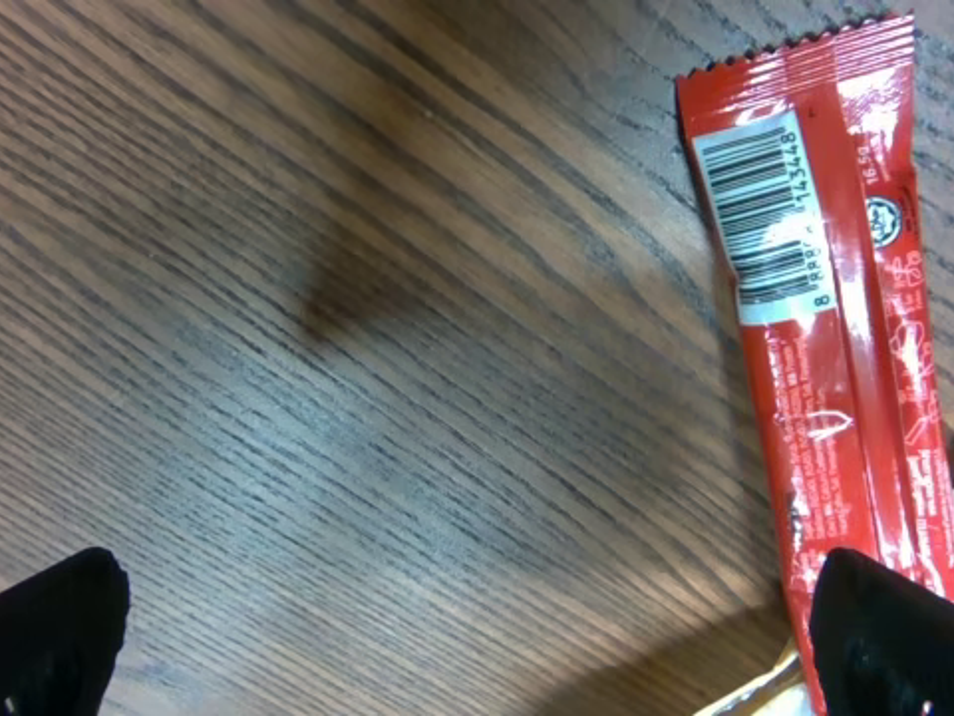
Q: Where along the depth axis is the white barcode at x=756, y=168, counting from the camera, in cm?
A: Around 10.3 cm.
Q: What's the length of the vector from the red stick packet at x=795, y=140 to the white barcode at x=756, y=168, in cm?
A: Around 0.7 cm.
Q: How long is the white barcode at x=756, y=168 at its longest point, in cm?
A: Around 3.3 cm.
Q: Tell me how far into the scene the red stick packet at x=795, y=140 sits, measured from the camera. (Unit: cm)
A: Around 10.1 cm.
